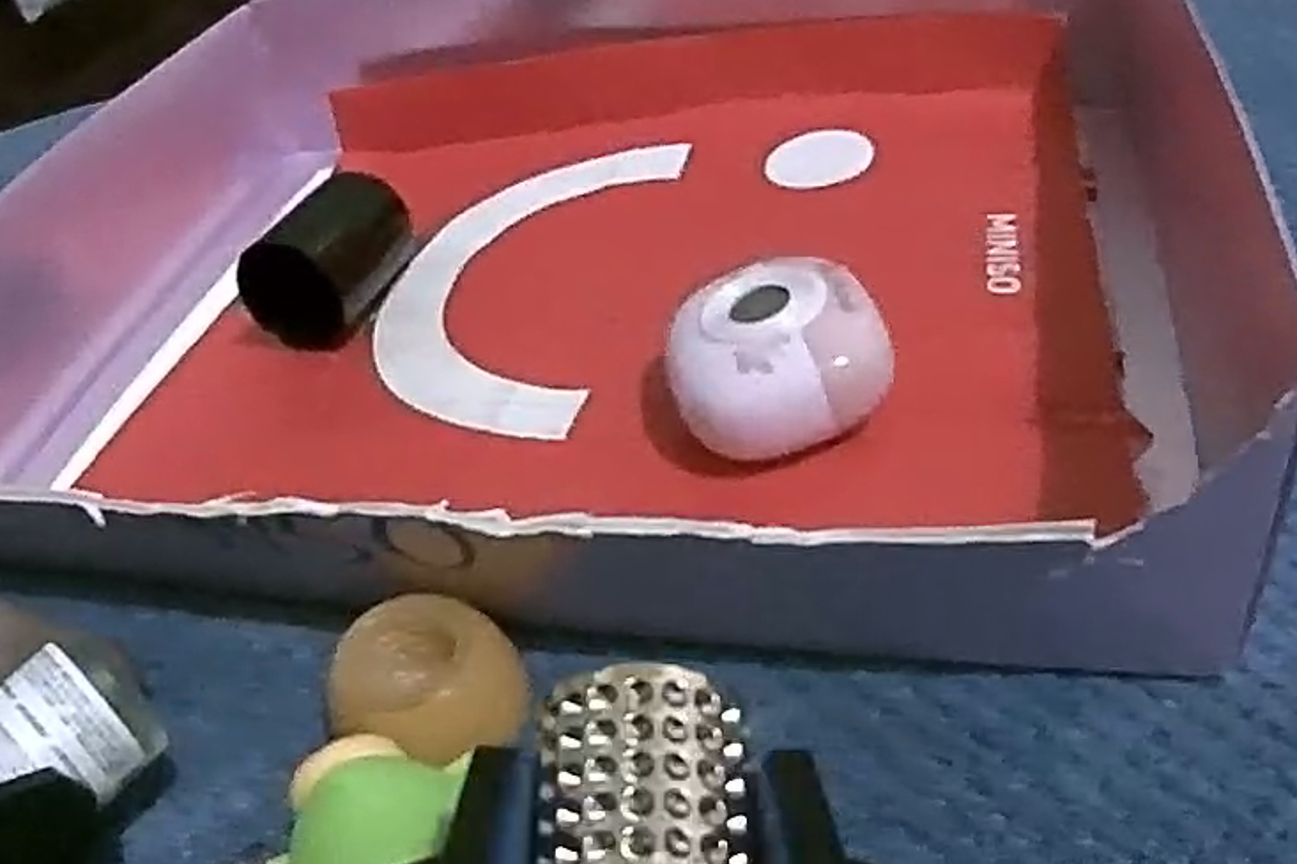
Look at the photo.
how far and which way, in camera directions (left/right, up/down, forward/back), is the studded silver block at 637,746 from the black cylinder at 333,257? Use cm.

8.1 cm to the right / 9.2 cm down / 16.2 cm back

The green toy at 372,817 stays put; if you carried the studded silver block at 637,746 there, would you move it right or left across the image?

left

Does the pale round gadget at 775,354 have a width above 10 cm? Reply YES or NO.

NO

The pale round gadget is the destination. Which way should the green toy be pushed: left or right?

right

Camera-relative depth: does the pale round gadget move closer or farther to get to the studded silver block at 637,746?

closer

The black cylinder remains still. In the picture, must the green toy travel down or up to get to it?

up

